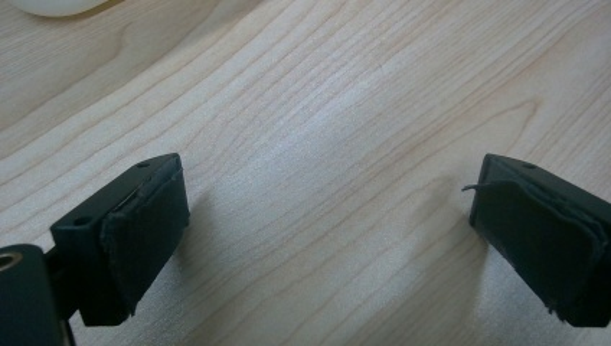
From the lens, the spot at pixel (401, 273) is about 92 millimeters away.
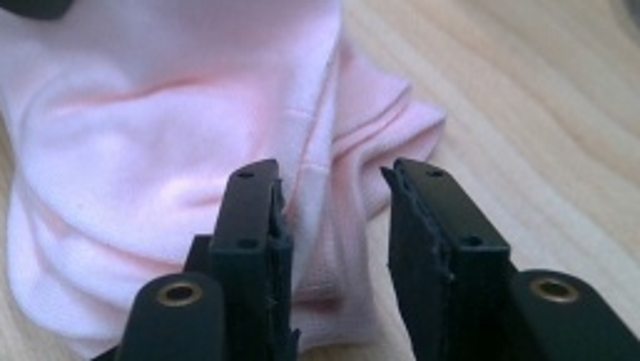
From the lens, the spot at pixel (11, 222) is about 119 millimeters away.
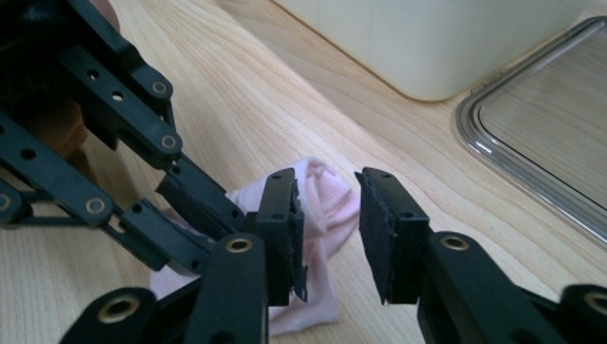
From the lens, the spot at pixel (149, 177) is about 176 millimeters away.
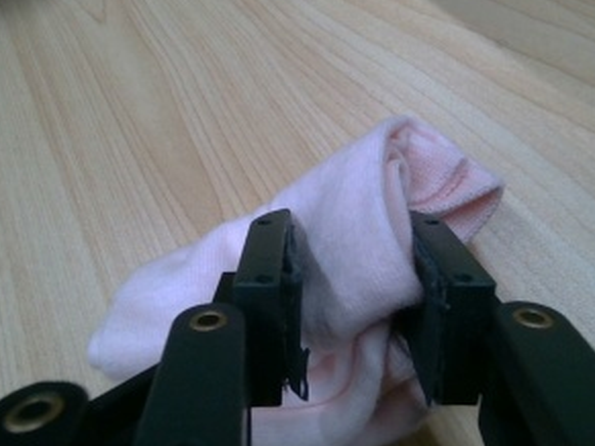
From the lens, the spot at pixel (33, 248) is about 154 millimeters away.
